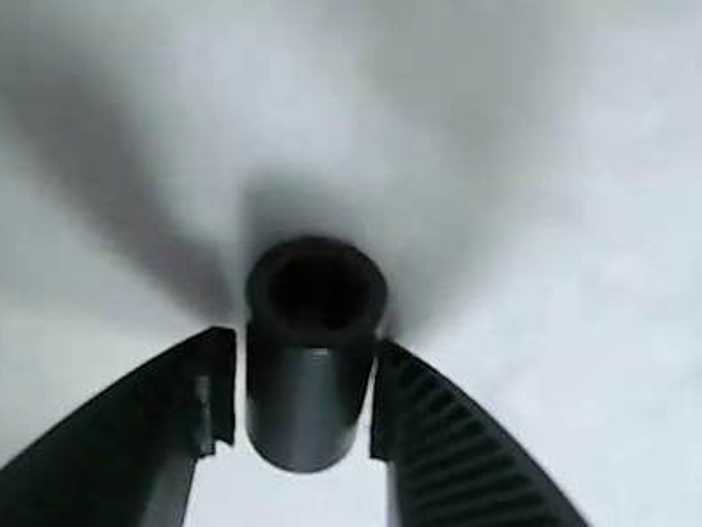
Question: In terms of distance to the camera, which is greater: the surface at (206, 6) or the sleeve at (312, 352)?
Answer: the sleeve at (312, 352)

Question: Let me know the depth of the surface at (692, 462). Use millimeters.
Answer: 140 mm

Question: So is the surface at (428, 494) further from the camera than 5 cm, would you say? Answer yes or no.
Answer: yes

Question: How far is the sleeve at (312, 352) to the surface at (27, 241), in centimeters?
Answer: 4.6 cm

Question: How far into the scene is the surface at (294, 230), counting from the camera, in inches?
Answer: 4.2 in

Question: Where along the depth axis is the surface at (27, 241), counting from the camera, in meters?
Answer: 0.114 m

